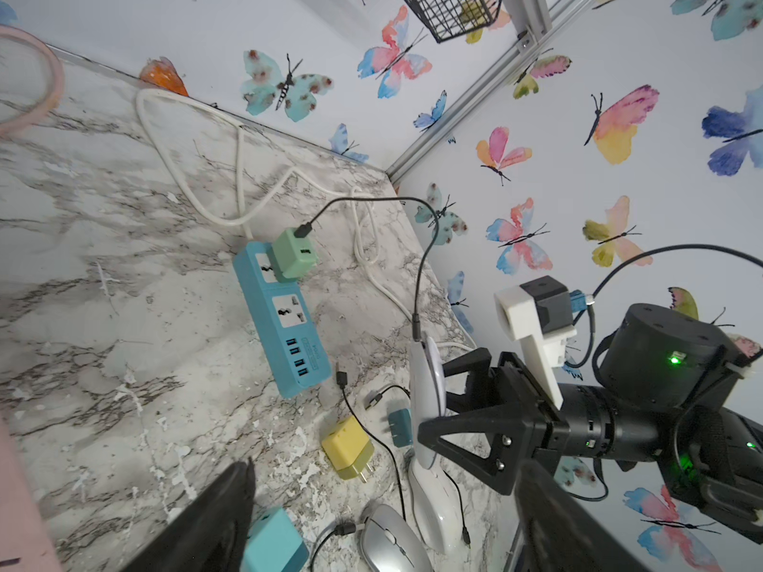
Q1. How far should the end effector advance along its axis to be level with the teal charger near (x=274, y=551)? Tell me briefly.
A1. About 7.0 cm.

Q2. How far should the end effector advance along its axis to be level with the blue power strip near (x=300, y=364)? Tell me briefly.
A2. About 19.9 cm.

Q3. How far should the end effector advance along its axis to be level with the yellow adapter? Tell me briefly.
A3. About 16.6 cm.

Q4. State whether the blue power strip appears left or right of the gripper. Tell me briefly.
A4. I'm going with left.

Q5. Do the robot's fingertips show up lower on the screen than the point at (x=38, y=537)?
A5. No.

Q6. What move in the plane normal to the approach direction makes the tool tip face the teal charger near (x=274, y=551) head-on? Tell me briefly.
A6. 7.9 cm left and 18.4 cm down, roughly.

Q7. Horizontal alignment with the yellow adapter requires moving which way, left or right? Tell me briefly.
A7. The answer is left.

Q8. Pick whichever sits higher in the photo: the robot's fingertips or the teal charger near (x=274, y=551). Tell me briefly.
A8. The robot's fingertips are higher in the photo.

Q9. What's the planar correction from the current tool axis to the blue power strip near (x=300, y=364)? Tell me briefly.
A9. Move 8.1 cm left and 12.3 cm down.

